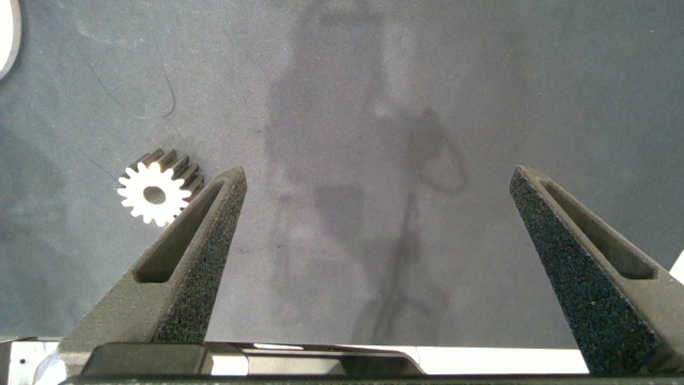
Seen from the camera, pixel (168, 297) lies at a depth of 0.072 metres.
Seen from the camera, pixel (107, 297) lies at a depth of 0.071 metres.
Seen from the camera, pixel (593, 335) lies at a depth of 0.083 metres.
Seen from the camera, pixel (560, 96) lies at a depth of 0.255 metres.
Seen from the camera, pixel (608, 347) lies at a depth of 0.078 metres.
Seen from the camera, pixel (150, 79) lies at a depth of 0.238 metres.
